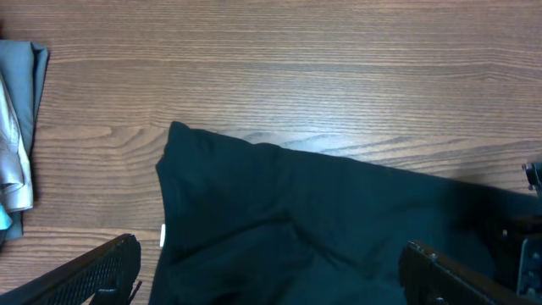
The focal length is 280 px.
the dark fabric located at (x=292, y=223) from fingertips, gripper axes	0.025 m to the right, then 0.146 m down, then 0.187 m forward.
